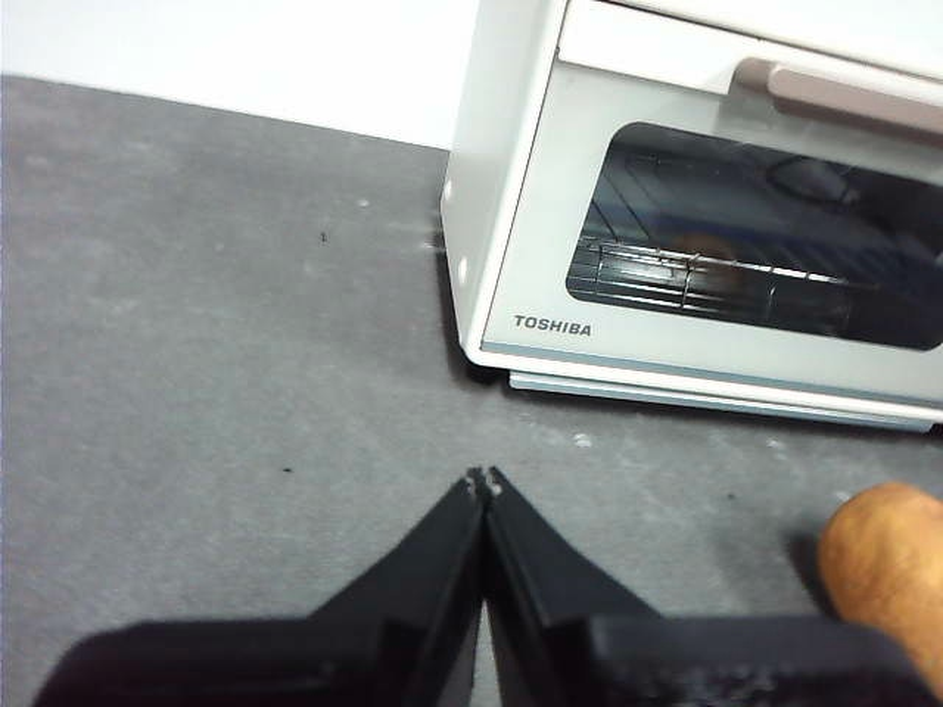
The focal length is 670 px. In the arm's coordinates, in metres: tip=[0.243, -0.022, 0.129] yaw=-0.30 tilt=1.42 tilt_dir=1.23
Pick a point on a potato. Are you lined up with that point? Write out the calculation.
Potato: at (892, 566)
Where the gripper would land if lowered straight down: below the picture
Offset right in the picture ≈ 0.179 m
Offset up in the picture ≈ 0.092 m
Picture right, in the arm's axes = (cos(yaw), sin(yaw)) = (cos(-0.30), sin(-0.30)) = (0.955, -0.296)
Picture up, in the arm's axes = (-sin(yaw), cos(yaw)) = (0.296, 0.955)
Move = offset right × picture right + offset up × picture up = 0.179 × (0.955, -0.296) + 0.092 × (0.296, 0.955) = (0.198, 0.035) m
Goal = tip + move = (0.243, -0.022) + (0.198, 0.035) = (0.441, 0.013) m
Distance to move = √(0.198² + 0.035²) = 0.201 m
Lined up (within 0.02 m)? 0.201 ≥ 0.02, so no
